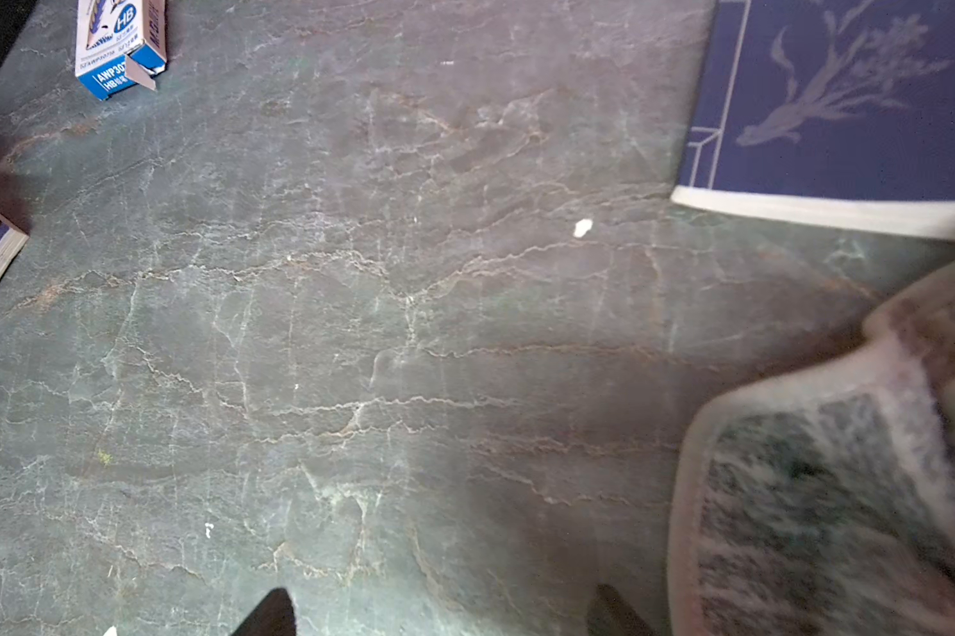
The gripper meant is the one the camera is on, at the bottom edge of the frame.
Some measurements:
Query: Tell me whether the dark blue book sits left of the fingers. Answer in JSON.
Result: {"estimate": false}
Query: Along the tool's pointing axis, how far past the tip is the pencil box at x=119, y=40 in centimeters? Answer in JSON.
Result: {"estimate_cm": 22.8}
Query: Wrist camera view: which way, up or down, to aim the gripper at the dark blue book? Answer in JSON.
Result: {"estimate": "up"}
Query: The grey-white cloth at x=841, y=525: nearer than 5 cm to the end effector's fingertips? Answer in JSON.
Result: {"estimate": false}
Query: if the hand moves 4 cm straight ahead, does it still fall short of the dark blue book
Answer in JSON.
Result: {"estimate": true}
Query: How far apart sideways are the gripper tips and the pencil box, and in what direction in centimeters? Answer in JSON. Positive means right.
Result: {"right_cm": -18.0}
